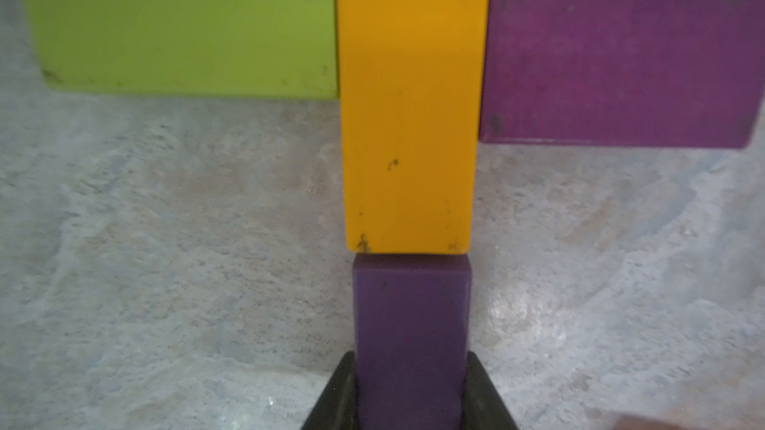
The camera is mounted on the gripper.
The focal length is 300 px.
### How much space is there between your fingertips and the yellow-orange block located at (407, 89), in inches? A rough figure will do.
3 inches from the fingertips.

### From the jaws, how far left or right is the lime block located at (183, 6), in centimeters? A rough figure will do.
I'd say 4 centimeters left.

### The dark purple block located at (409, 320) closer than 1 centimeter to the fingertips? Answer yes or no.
No

